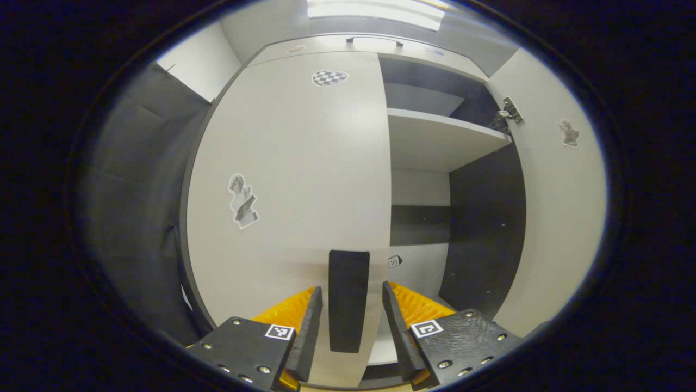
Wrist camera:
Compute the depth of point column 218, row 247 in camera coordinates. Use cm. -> 16.0 cm
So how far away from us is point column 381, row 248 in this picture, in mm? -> 160 mm
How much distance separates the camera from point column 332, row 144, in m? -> 0.177 m
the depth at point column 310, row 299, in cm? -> 11.4 cm
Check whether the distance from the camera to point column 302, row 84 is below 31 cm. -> Yes
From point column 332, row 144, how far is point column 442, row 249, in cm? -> 45.3 cm
